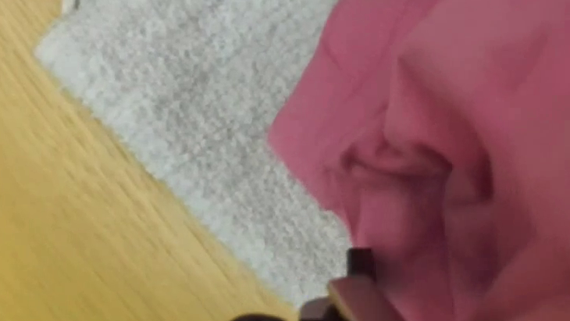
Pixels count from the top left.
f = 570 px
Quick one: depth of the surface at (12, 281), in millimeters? 249 millimeters
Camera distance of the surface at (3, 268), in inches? 9.8 inches
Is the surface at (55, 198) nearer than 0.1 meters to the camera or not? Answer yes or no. no
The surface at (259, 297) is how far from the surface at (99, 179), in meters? 0.076 meters
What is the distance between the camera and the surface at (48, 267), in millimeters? 243 millimeters
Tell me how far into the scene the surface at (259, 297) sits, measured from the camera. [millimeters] 218 millimeters
